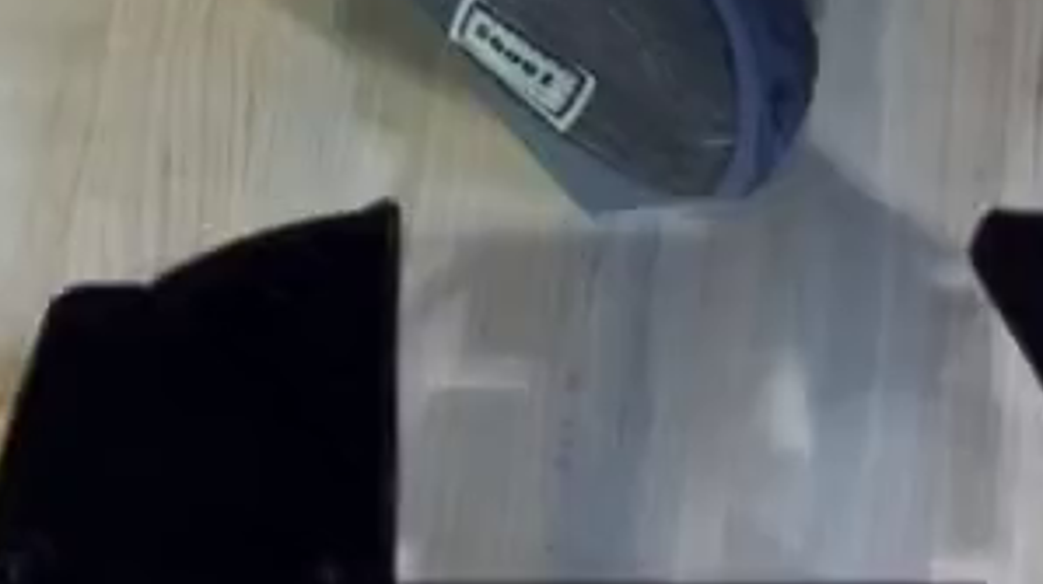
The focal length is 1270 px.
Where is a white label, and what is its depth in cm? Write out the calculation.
Pixel: (547, 85)
Endpoints: (456, 19), (581, 108)
Apparent span = √((581 − 456)² + (108 − 19)²) = 153 px
Actual span ≈ 3.7 cm
Depth = focal length × actual span / apparent span = 1270 × 3.7 / 153 = 30.7 cm
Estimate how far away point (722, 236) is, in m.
0.33
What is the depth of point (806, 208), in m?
0.33
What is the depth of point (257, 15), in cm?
34.7
